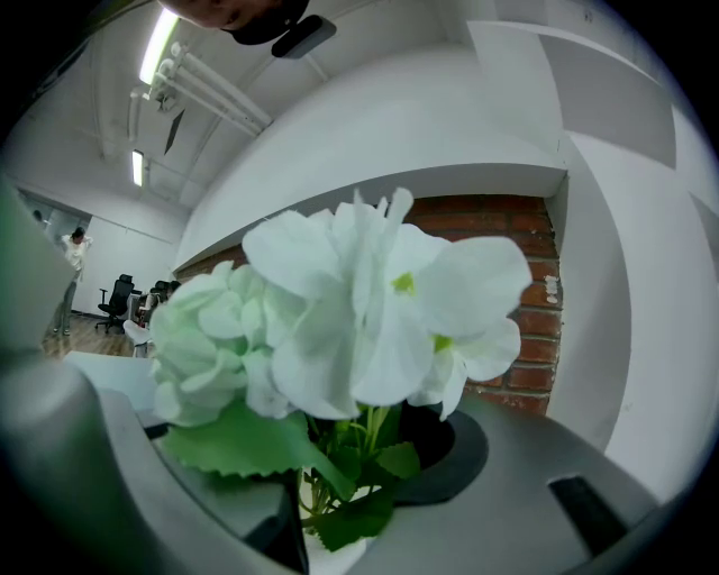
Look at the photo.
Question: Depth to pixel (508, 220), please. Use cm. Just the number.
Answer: 31

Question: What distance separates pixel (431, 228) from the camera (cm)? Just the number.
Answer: 40

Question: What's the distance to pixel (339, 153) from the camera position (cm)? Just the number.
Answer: 44

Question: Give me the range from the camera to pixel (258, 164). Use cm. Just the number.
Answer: 82

